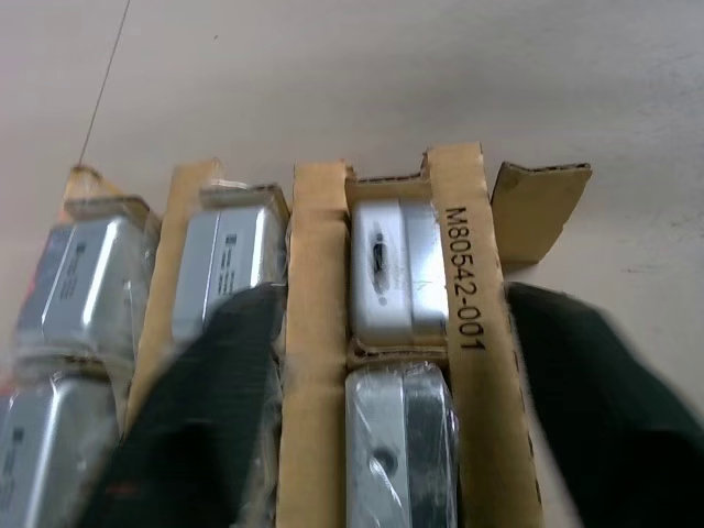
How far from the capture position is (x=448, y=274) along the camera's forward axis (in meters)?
0.12

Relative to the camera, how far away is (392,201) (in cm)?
12.7

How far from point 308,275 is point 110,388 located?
0.210 ft

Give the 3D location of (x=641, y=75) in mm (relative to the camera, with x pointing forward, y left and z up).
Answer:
(186, -124, 84)

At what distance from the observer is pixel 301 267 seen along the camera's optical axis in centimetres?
12.9

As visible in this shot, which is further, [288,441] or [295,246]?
[295,246]

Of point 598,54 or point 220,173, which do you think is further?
point 598,54

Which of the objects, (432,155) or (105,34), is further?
(105,34)

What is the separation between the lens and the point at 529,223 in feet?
0.46

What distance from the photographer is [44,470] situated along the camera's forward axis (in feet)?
0.35

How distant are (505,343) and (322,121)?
0.13 meters

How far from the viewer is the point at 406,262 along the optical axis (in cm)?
11.4

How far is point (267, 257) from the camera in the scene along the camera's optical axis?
126mm

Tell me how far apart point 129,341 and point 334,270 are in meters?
0.06

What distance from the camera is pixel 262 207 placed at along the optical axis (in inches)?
5.13

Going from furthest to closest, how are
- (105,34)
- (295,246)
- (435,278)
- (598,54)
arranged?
(105,34) → (598,54) → (295,246) → (435,278)

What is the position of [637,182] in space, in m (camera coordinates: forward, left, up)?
(0.164, -0.107, 0.033)

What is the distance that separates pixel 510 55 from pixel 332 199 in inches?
4.99

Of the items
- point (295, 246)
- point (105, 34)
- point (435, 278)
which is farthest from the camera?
point (105, 34)

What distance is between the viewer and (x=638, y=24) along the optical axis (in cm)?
19.9

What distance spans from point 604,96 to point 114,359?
8.25 inches

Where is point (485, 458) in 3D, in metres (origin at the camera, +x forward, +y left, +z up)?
(0.097, -0.030, -0.043)

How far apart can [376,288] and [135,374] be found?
70 mm
